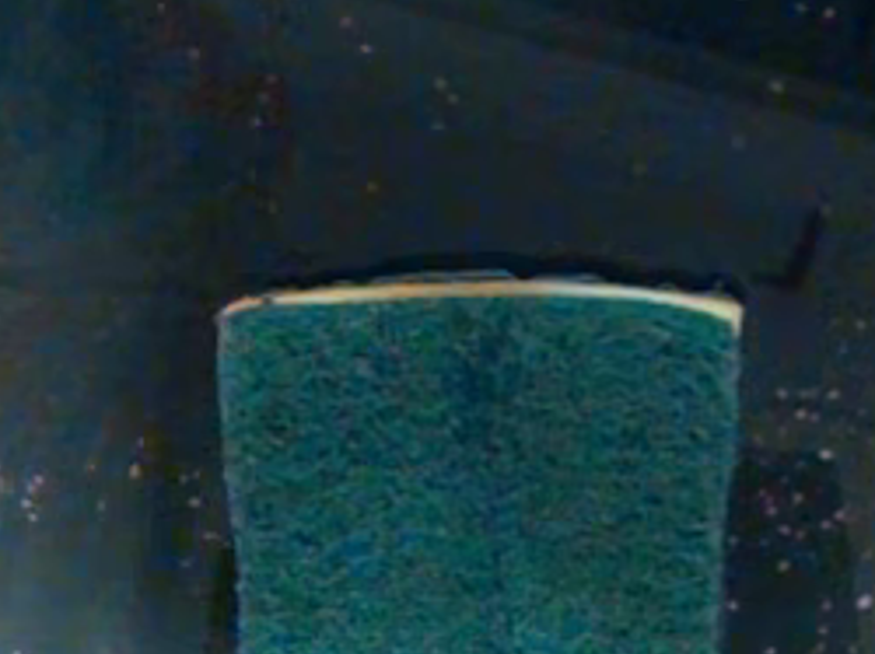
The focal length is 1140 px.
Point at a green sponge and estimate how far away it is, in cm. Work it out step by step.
Position in the image: (477, 421)
Endpoints: (241, 611), (717, 607)
Span in the image = √((717 - 241)² + (611 - 607)²) = 476 px
Actual span ≈ 4.9 cm
Distance from the camera = focal length × actual span / span in the image = 1140 × 4.9 / 476 = 11.7 cm
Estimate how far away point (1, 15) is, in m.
0.14
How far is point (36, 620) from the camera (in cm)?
14.1
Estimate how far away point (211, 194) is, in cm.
14.1
